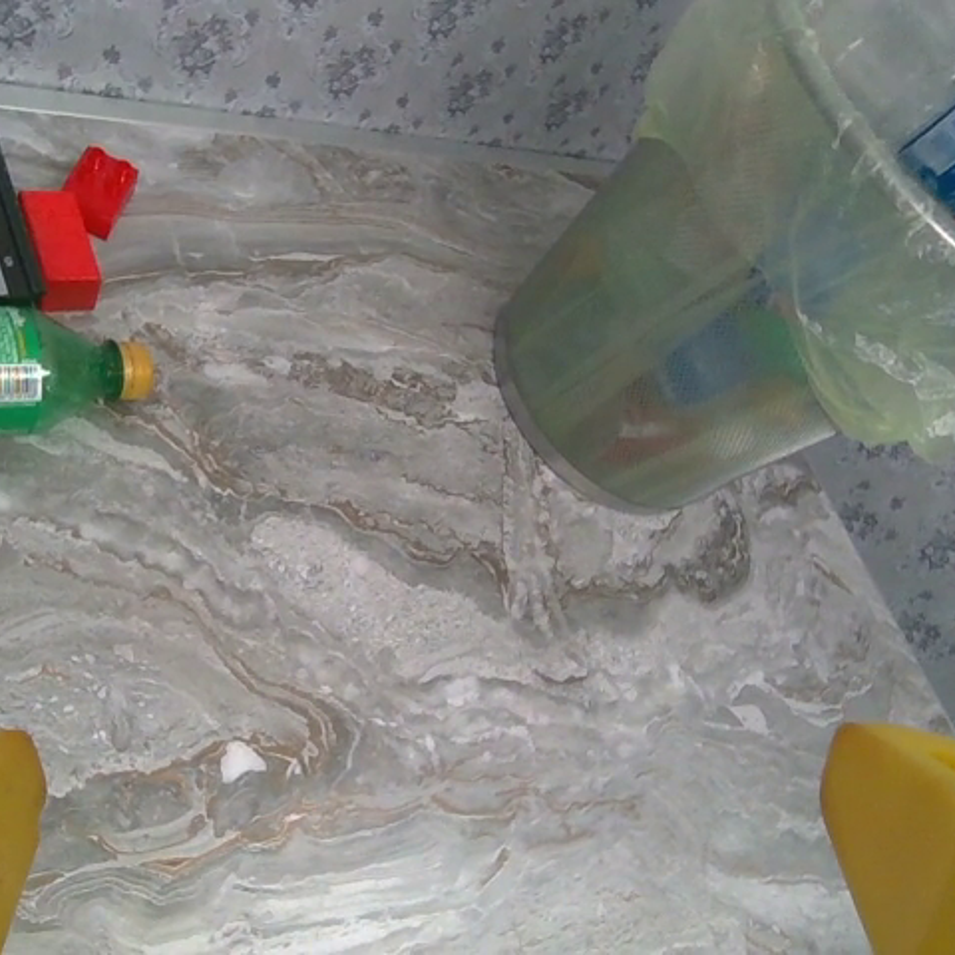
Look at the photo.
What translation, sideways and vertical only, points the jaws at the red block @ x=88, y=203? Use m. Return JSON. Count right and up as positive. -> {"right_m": -0.197, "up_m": 0.022}
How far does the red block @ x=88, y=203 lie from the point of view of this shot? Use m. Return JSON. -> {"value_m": 0.450}
